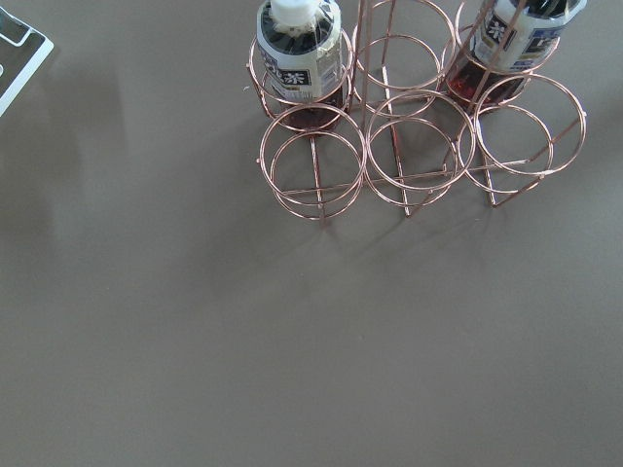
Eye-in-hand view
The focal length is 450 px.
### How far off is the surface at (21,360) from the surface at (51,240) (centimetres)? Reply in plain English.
The real-world distance between the surface at (51,240) and the surface at (21,360) is approximately 12.7 centimetres.

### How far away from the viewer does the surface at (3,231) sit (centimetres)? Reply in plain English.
In this image, the depth of the surface at (3,231) is roughly 49.2 centimetres.

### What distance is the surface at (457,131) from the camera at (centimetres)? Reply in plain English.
Looking through the camera, the surface at (457,131) is about 48.2 centimetres away.

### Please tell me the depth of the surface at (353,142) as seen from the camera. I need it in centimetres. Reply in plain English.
From the lens, the surface at (353,142) is about 48.8 centimetres away.

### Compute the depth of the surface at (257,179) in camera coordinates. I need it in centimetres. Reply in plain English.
The surface at (257,179) sits 48.6 centimetres from the camera.

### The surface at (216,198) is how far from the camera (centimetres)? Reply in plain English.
Looking through the camera, the surface at (216,198) is about 48.5 centimetres away.

